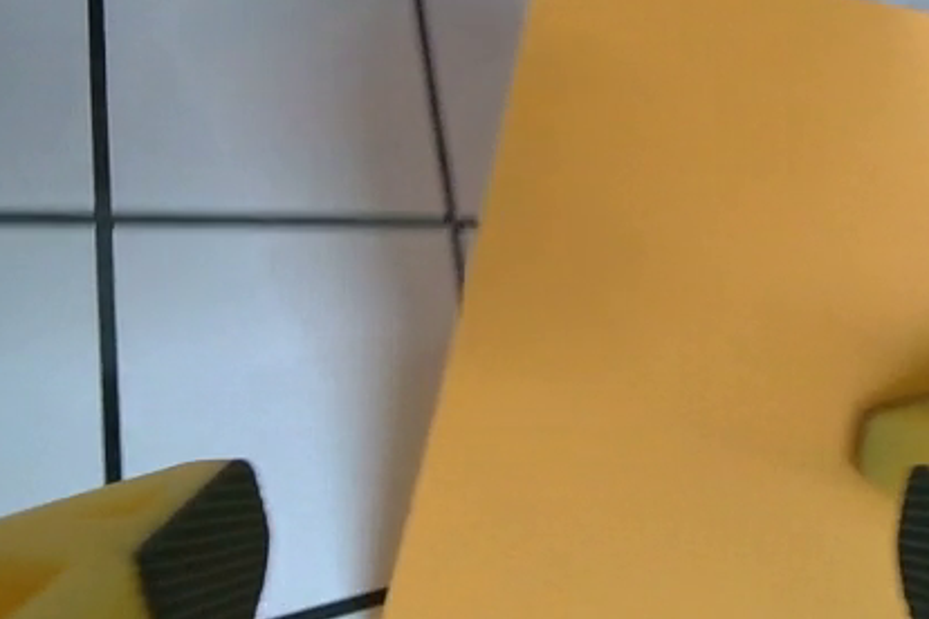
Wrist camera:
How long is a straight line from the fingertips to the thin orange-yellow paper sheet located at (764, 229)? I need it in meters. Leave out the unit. 0.109
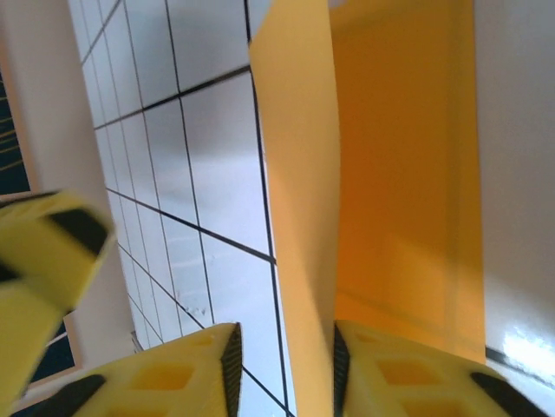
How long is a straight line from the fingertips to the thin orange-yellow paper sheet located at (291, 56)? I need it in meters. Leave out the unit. 0.100
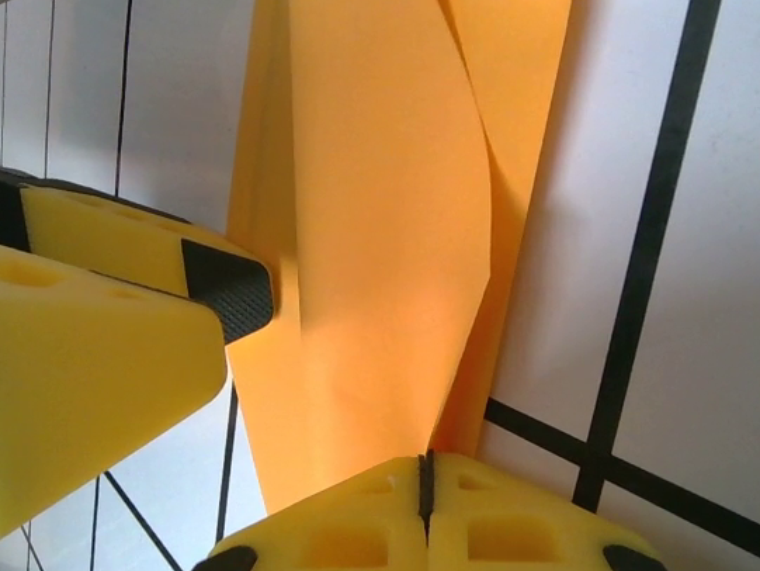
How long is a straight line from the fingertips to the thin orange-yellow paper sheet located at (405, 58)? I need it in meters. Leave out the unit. 0.075
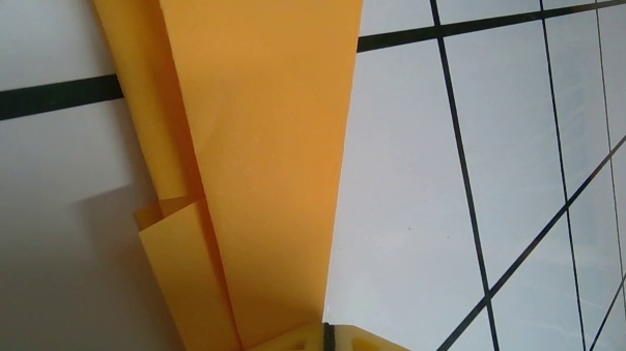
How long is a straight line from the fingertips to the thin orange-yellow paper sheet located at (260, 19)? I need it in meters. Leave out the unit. 0.070
